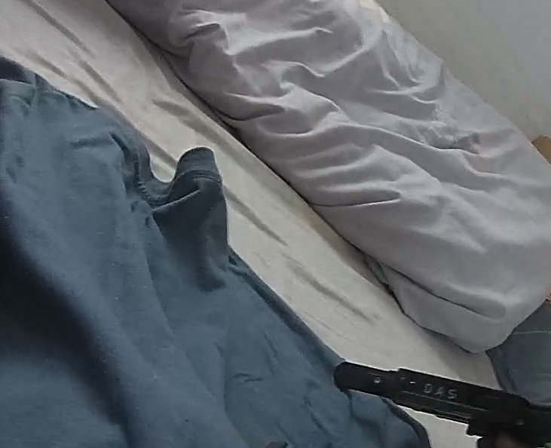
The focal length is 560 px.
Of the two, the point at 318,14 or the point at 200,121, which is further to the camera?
the point at 318,14

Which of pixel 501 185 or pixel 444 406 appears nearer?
pixel 444 406

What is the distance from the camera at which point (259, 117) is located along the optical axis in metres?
0.651

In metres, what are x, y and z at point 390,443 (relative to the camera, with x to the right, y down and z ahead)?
(0.080, 0.158, 0.378)

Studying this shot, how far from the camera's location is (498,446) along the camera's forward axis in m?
0.325

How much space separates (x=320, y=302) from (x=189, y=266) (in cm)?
20.3

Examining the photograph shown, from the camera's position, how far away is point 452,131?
918 millimetres

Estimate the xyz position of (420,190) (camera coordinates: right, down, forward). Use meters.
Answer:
(0.186, -0.045, 0.716)

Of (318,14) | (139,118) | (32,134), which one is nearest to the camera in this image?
(32,134)

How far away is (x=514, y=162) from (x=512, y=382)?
0.417 metres

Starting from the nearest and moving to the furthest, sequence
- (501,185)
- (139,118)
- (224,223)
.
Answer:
(224,223), (139,118), (501,185)

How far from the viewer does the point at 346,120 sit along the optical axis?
738mm

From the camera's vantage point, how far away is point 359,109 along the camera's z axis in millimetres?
827

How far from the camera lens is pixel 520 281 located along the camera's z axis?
795mm

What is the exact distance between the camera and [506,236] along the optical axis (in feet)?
2.617

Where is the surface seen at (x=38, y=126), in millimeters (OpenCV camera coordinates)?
(-152, -65, 332)

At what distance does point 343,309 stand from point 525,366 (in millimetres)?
491

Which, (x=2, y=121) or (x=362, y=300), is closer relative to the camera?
(x=2, y=121)

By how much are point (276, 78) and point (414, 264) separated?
0.965 feet

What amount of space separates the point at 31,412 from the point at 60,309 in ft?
0.136

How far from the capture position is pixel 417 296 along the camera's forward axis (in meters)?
0.690

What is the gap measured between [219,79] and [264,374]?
15.35 inches

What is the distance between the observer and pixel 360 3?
36.92 inches
